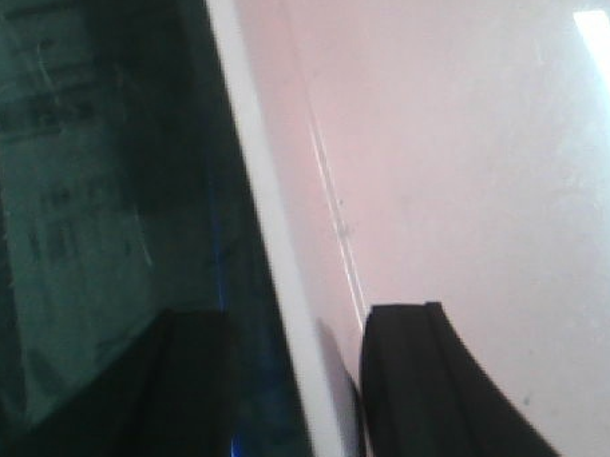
Could you estimate how far the spot at (12, 290) is from the camera, in m? No need to be exact.

0.20 meters

In terms of distance from the camera, does the spot at (324, 402) exceed the spot at (352, 126)?

no

The spot at (472, 273) — depth, in m? No need to be exact.

0.19 meters

depth from camera for the spot at (605, 231)
Use m. No need to be exact.

0.19 meters

How far off is the spot at (500, 317) from whoever took this picture, in m? No need to be exact.

0.18 meters

Give me the range from the camera to the spot at (70, 104). Use m. No need to be exact.

0.21 meters

